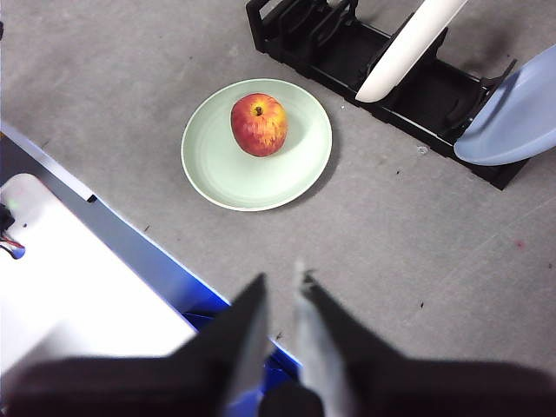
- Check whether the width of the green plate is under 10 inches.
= yes
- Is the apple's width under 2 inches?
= no
